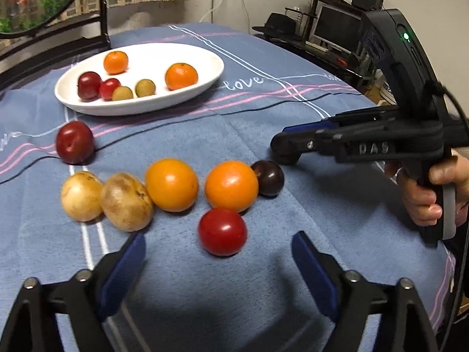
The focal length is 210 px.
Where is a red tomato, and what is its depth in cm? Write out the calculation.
Pixel: (222, 232)
Edges: (197, 232), (247, 232)
Span in the image = 247 - 197 = 50 px
Physical span ~ 3.0 cm
Distance from the camera = focal length * physical span / span in the image = 210 * 3.0 / 50 = 12.6 cm
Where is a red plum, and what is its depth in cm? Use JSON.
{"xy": [75, 142], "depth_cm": 15.6}
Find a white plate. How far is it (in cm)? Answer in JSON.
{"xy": [149, 58], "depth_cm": 33.5}
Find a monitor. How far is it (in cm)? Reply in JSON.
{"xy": [334, 27], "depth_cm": 103.3}
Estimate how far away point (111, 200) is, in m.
0.117
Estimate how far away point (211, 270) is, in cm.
12.6
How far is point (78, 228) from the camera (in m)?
0.132
